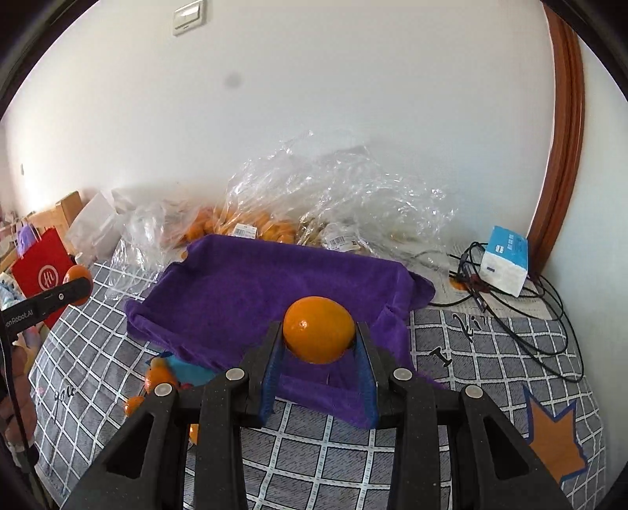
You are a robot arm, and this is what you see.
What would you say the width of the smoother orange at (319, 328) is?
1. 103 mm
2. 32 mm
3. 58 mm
2. 32 mm
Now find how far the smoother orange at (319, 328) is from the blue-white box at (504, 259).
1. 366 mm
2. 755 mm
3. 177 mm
1. 366 mm
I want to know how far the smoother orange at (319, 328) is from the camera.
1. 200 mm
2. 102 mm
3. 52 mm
2. 102 mm
